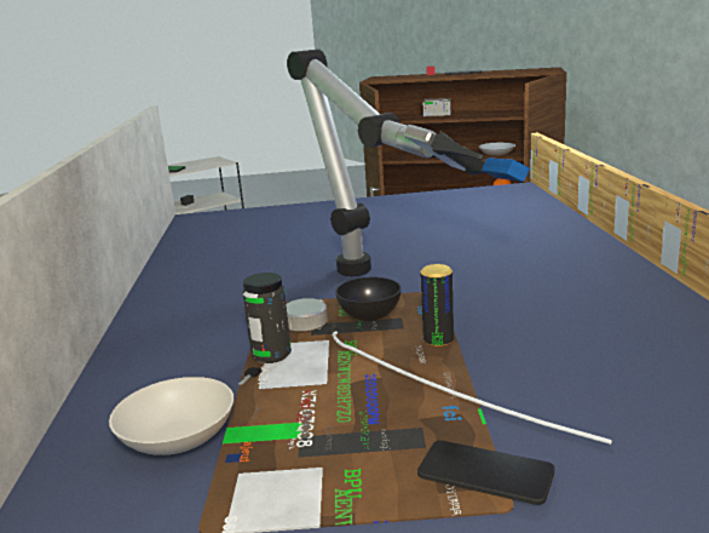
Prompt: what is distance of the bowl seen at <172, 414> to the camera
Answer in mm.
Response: 1007

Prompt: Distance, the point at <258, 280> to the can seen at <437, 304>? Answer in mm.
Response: 299

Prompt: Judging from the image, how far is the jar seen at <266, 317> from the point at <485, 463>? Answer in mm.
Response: 441

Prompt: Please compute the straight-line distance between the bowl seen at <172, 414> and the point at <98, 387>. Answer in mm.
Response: 195

